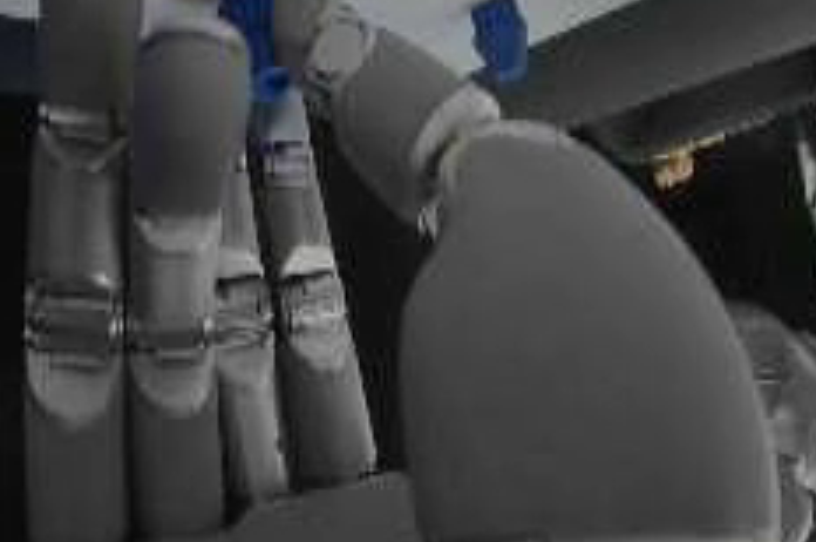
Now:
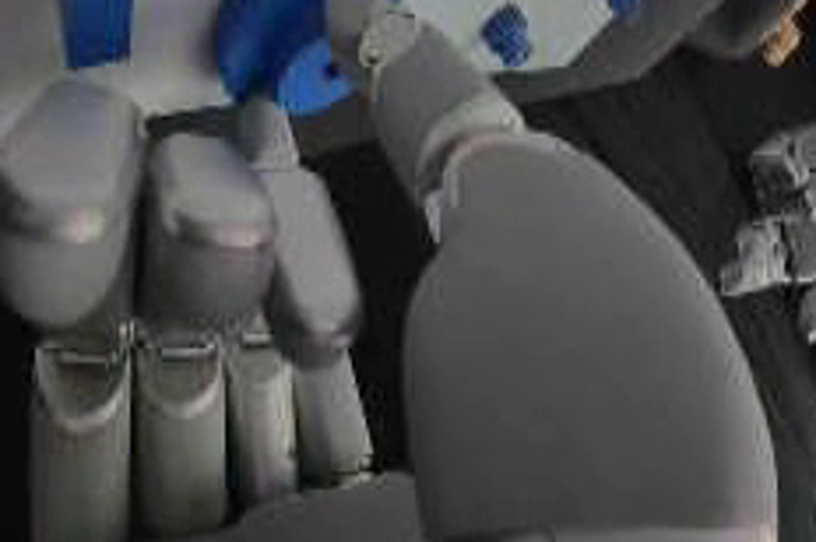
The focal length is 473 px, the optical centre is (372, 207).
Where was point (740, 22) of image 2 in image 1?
[646, 131]
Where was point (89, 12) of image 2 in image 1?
moved
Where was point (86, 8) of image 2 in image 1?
moved
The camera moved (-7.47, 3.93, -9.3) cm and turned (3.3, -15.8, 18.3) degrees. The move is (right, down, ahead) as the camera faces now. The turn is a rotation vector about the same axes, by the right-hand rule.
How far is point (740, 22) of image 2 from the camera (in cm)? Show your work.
In image 1: (646, 131)
Lens distortion: too large to triangulate
Estimated depth ≈ 102.8 cm
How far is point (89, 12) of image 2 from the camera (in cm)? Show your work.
In image 1: it moved, so can't triangulate
Estimated depth ≈ 6.8 cm
